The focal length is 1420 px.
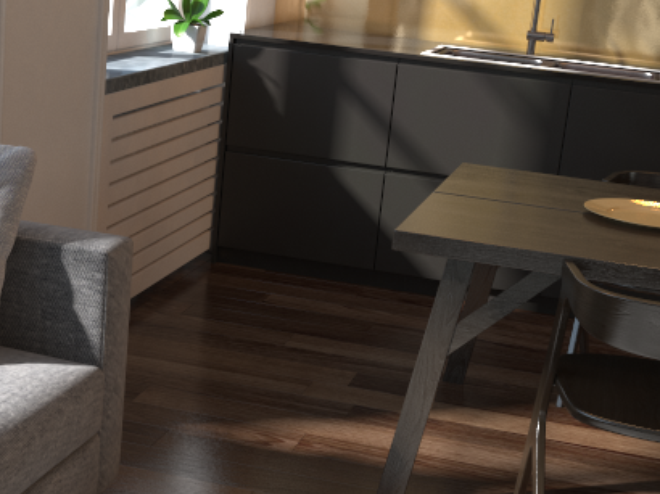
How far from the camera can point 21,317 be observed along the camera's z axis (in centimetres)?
298

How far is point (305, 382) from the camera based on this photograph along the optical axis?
14.0 feet

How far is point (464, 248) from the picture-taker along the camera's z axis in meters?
3.21

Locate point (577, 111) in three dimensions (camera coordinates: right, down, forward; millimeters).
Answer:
(875, -475, 5143)

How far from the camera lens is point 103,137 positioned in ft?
14.1

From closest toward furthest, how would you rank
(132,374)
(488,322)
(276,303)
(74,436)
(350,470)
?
(74,436) < (488,322) < (350,470) < (132,374) < (276,303)

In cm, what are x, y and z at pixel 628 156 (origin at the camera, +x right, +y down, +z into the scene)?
(106, -31, 513)

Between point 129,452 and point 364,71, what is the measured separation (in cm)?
218

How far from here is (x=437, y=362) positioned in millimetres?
3324

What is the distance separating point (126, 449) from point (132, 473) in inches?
6.2

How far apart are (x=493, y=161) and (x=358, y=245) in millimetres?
600

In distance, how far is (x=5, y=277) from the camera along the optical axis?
2963 millimetres

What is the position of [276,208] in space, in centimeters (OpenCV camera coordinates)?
(-21, -15, 547)

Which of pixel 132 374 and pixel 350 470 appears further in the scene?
pixel 132 374

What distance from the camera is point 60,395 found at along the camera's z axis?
2.76 m

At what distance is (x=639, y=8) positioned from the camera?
18.7 feet

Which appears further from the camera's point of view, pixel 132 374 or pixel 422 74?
pixel 422 74

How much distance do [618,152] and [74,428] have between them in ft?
9.44

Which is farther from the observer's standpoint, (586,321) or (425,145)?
(425,145)

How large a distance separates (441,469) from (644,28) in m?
2.66

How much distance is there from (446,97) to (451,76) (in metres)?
0.08

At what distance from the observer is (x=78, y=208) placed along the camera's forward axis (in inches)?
166

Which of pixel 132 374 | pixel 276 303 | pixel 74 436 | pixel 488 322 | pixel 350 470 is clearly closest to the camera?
pixel 74 436
